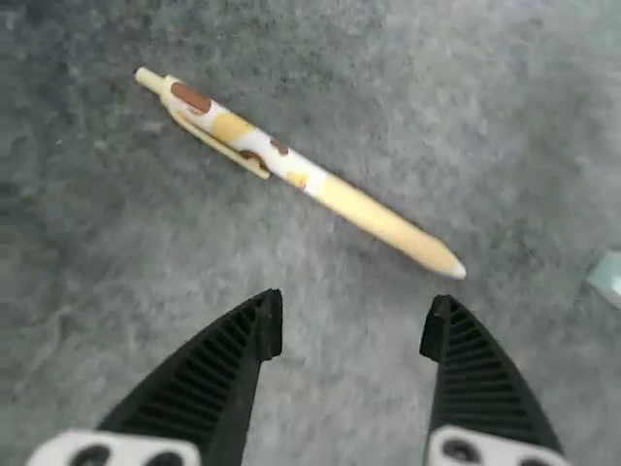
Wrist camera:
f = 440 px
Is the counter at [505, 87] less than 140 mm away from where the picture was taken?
nope
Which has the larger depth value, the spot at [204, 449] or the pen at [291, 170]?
the pen at [291, 170]
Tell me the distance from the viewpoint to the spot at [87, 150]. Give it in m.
~0.172 m
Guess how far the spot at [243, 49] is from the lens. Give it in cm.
~17.6 cm
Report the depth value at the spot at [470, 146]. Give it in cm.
~18.4 cm
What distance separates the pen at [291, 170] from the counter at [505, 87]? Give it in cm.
~9.7 cm
